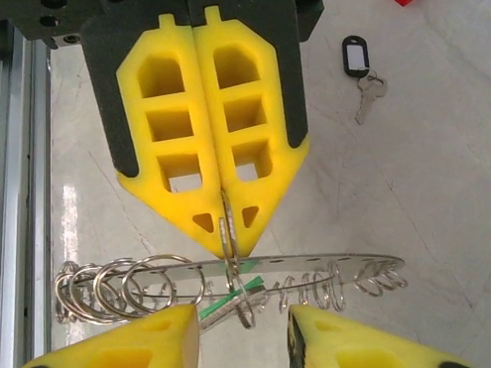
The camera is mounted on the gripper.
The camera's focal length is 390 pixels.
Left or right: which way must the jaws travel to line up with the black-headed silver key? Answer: right
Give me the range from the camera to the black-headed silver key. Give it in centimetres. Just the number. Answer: 33.8
